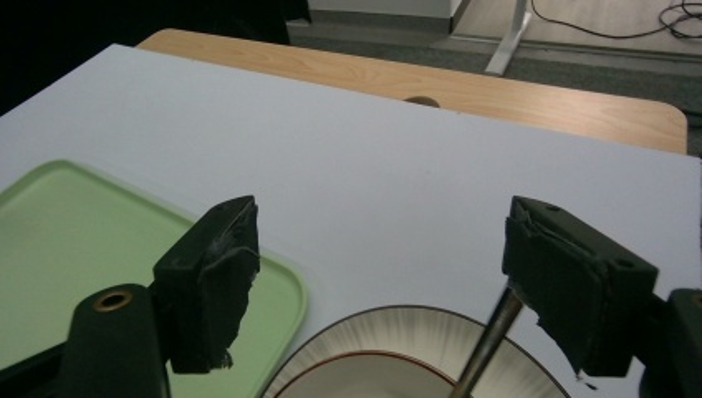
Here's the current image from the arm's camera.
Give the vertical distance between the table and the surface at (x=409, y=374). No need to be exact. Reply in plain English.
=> Its height is 7 cm.
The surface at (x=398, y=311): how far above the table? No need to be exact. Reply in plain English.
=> It's 4 cm up.
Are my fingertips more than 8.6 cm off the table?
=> yes
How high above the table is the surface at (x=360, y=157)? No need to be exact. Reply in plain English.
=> It's 0 cm up.
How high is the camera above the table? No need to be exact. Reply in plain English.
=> The camera is at 25 cm.
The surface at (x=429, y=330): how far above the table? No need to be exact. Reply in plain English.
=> It's 3 cm up.
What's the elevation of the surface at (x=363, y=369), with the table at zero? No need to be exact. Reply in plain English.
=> It's 7 cm up.
